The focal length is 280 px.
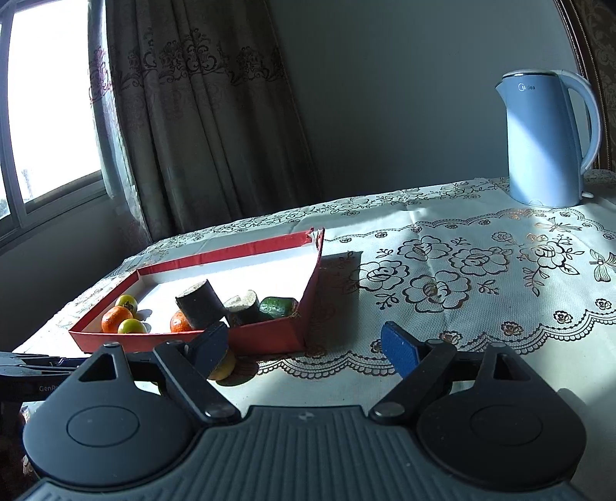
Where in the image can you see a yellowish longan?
[225, 368]

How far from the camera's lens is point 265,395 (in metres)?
0.185

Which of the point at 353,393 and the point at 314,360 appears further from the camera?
the point at 314,360

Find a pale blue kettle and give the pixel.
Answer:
[547, 143]

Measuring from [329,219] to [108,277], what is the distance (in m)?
0.532

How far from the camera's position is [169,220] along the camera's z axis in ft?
2.728

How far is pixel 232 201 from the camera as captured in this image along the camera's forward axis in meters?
0.998

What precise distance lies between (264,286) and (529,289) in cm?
28.4

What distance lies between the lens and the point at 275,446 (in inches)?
1.82

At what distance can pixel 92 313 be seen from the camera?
12.52 inches

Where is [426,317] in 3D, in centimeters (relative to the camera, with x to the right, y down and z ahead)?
(9.8, 4.9, 21.6)

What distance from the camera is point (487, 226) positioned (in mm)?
336

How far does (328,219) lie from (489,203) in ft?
0.964

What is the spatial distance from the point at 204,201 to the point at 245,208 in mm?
179

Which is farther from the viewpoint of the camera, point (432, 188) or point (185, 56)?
point (185, 56)

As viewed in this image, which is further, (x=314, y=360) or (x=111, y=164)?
(x=111, y=164)

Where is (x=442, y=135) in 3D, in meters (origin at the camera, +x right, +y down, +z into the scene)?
(0.565, -0.497, 1.015)

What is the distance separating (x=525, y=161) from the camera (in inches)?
13.97

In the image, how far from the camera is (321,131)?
1256 mm
